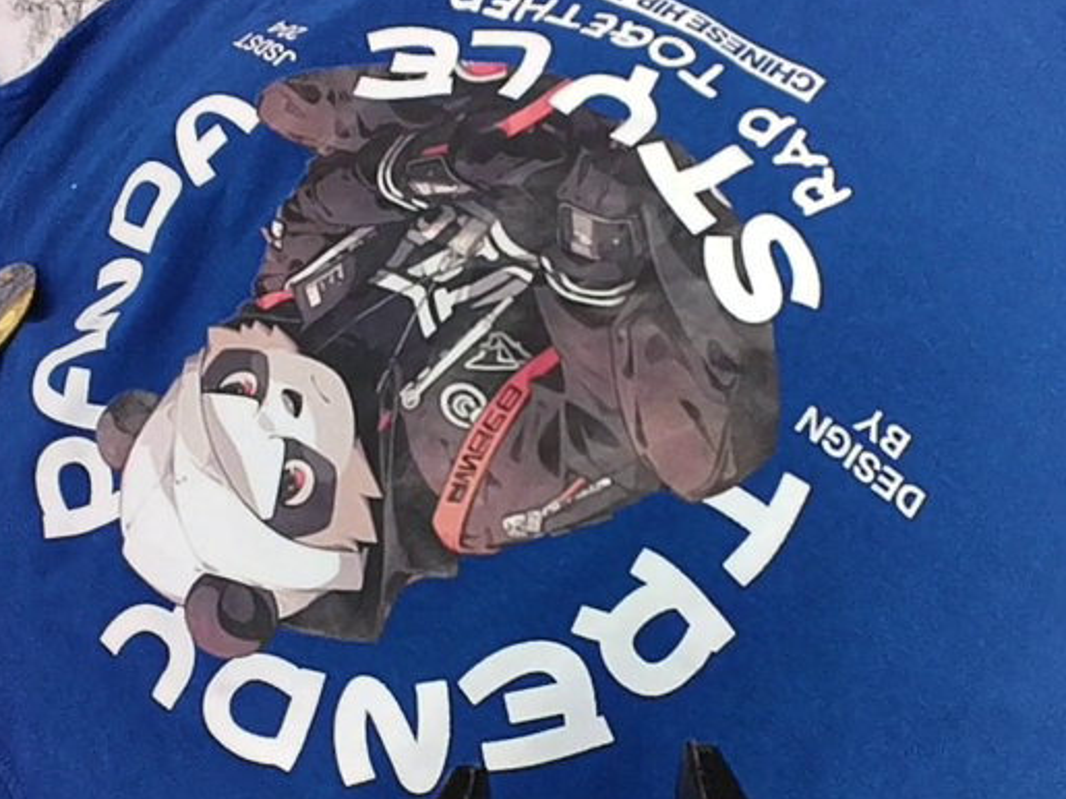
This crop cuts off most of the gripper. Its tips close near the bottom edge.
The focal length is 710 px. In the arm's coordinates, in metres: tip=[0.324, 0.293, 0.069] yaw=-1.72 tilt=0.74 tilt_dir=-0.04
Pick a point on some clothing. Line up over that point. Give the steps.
Clothing: pixel (988, 253)
Where the gripper would land: (586, 739)
Gap right in the picture ≈ 0.113 m
Gap up in the picture ≈ 0.116 m
Picture right, in the arm's axes = (cos(yaw), sin(yaw)) = (cos(-1.72), sin(-1.72)) = (-0.149, -0.989)
Picture up, in the arm's axes = (-sin(yaw), cos(yaw)) = (0.989, -0.149)
Move = gap right · picture right + gap up · picture up = 0.113 · (-0.149, -0.989) + 0.116 · (0.989, -0.149) = (0.098, -0.129) m
Target = tip + move = (0.324, 0.293) + (0.098, -0.129) = (0.422, 0.164) m
Distance to move = √(0.098² + (-0.129)²) = 0.162 m
Lined up to begin with (within 0.02 m)? 0.162 ≥ 0.02, so no
